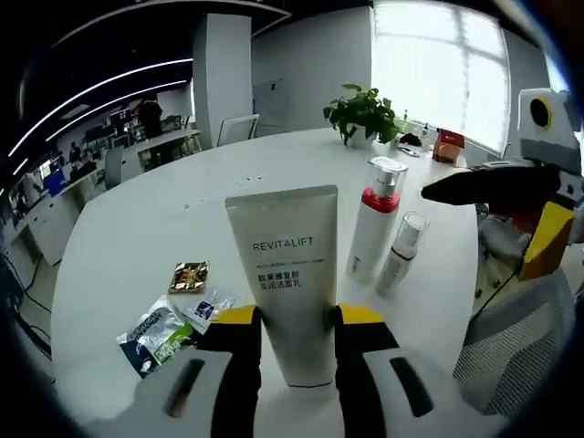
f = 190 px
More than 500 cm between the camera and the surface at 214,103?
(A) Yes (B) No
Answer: (B)
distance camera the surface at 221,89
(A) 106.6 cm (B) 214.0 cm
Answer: (B)
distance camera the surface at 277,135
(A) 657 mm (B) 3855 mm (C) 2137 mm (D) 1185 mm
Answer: (D)
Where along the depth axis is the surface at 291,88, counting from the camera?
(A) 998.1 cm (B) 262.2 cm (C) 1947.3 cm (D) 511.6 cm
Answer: (B)
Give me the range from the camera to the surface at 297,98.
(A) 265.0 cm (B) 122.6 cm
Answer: (A)
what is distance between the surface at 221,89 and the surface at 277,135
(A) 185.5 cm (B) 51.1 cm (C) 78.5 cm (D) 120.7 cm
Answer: (A)
